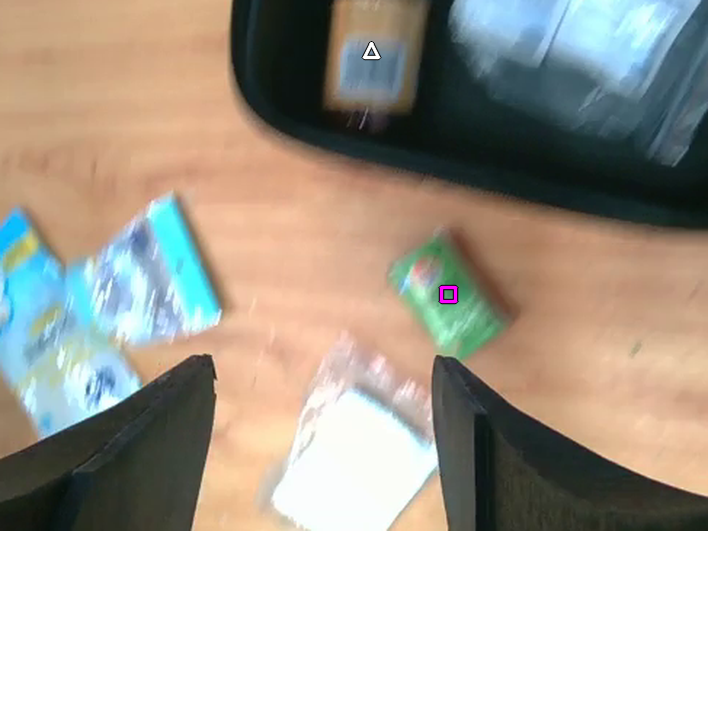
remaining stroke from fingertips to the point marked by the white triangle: 177 millimeters
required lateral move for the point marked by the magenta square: right
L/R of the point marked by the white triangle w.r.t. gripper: right
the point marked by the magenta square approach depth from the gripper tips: 117 millimeters
